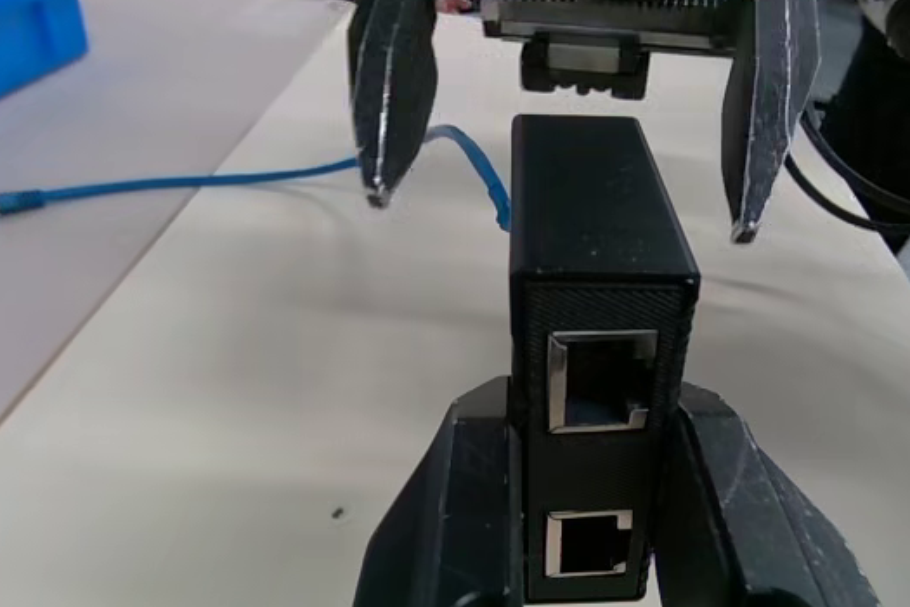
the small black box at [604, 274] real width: 2 centimetres
